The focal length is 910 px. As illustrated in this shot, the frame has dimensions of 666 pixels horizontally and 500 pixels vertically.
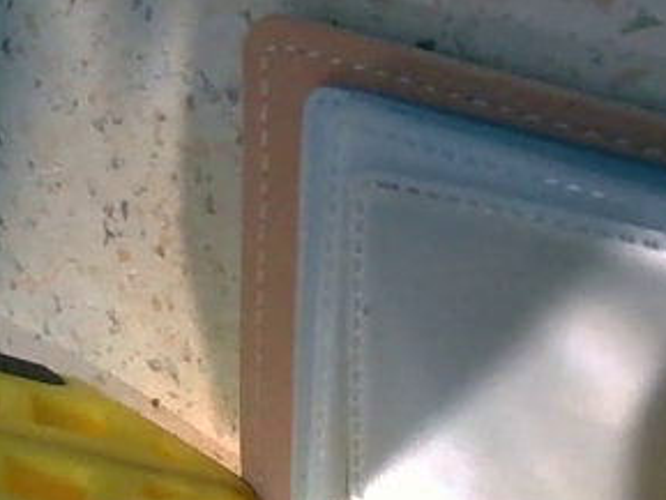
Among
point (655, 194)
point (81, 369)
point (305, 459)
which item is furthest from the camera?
point (81, 369)

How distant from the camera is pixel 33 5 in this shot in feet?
0.464

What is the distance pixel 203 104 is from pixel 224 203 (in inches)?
0.51

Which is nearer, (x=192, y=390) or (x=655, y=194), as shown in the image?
(x=655, y=194)

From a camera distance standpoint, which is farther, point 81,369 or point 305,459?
point 81,369

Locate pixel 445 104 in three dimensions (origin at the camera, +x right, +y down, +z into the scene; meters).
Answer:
(0.012, -0.015, 0.093)

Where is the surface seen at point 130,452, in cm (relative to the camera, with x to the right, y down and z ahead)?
(-2.7, 2.8, 12.7)

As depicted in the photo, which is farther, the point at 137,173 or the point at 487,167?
the point at 137,173

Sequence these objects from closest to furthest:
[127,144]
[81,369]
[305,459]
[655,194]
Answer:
[655,194]
[305,459]
[127,144]
[81,369]

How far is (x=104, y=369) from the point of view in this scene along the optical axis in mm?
158

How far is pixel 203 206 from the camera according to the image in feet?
0.421

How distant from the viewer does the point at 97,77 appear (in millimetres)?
136

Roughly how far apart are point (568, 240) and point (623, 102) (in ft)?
0.054

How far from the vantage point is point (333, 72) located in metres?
0.101

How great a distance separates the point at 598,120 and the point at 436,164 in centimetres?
1.6

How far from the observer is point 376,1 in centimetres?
10.0

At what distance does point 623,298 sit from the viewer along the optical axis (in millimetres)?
74

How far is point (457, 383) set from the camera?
0.089 metres

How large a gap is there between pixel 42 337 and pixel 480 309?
10.6 centimetres

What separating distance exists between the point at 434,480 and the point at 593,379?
0.025m

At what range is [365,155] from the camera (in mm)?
89

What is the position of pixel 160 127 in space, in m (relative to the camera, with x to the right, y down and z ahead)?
(-0.023, -0.016, 0.130)
